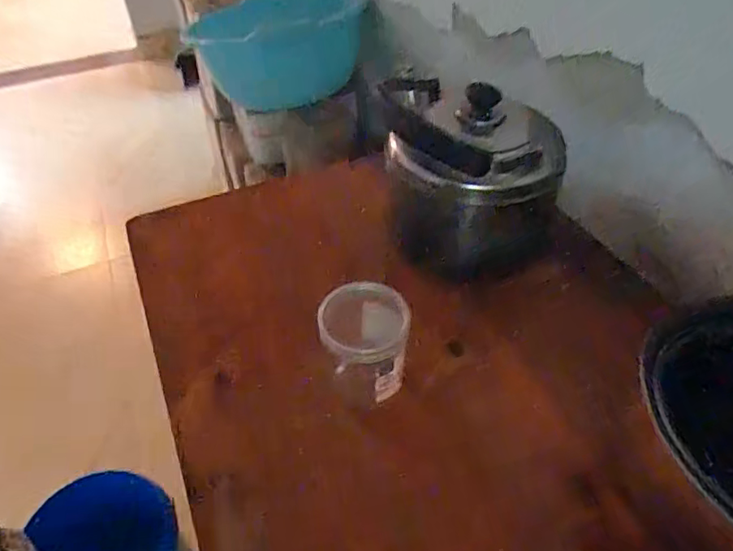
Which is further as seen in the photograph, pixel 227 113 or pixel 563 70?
pixel 227 113

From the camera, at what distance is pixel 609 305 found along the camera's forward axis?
598 millimetres

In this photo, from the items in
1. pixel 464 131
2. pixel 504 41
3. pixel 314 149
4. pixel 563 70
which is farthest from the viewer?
pixel 314 149

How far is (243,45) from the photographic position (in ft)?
3.49

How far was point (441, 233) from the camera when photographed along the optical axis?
62.1 centimetres

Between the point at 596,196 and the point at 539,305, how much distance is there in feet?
0.47

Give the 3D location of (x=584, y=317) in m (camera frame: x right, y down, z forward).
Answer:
(0.244, 0.047, 0.606)

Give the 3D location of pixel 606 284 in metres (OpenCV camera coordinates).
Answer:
(0.268, 0.010, 0.602)

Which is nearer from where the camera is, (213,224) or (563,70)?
(563,70)

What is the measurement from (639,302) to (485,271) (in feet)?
0.55

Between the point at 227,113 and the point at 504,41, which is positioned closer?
the point at 504,41

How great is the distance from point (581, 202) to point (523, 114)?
4.86 inches

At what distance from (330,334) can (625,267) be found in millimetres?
338

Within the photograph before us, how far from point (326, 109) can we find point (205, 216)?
1.778 feet

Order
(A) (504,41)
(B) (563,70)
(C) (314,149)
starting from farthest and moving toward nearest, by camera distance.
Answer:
(C) (314,149), (A) (504,41), (B) (563,70)

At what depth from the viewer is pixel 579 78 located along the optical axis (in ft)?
2.17

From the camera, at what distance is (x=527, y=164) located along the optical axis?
56.1cm

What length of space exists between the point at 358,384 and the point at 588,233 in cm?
31.8

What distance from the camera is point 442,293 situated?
64.2 cm

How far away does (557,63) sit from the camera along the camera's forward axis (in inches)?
26.09

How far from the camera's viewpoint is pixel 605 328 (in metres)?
0.59

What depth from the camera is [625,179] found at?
0.61 meters

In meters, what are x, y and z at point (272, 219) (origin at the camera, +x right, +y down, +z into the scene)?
(-0.139, -0.082, 0.797)
